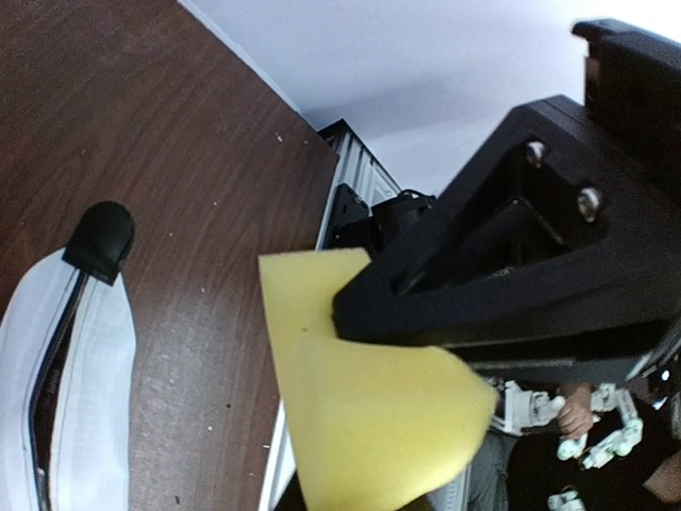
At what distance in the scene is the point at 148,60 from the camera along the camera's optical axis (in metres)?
0.291

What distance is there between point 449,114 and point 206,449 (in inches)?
21.90

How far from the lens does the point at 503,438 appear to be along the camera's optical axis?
885 mm

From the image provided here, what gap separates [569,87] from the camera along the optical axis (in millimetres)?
439

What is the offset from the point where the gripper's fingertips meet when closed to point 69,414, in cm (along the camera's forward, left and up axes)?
(3.7, 14.1, -2.1)

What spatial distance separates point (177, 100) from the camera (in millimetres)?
317

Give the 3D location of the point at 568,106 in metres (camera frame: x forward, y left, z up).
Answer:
(0.078, -0.059, 0.043)

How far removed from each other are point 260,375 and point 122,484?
189mm

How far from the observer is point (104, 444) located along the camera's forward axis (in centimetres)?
14.9

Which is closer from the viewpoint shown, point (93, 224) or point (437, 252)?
point (437, 252)

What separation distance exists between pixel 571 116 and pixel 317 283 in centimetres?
7.9

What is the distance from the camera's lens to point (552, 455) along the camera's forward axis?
30.34 inches

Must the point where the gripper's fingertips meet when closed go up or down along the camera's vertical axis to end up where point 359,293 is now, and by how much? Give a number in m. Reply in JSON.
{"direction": "up", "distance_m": 0.047}

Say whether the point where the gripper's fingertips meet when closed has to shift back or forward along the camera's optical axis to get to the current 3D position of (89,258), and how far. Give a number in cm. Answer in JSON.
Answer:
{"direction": "forward", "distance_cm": 4.6}

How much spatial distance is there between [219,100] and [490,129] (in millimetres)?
424

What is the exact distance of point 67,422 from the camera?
0.128 m

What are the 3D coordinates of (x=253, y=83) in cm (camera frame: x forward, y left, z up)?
(41.5, 12.6, 23.7)

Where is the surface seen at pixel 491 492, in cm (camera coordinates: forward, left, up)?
(78.0, -37.6, -60.5)

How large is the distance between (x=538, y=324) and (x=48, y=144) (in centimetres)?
33.2

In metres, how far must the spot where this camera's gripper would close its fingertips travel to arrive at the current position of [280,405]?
0.280

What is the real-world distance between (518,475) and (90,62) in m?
1.196

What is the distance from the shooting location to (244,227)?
36.3cm

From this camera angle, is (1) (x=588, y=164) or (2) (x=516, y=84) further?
(2) (x=516, y=84)

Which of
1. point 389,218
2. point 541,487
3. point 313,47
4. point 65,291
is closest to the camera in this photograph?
point 65,291

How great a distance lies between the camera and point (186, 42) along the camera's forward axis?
0.335 metres

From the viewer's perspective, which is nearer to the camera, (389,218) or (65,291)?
(65,291)

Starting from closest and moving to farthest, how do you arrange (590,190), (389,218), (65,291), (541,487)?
(590,190) < (65,291) < (389,218) < (541,487)
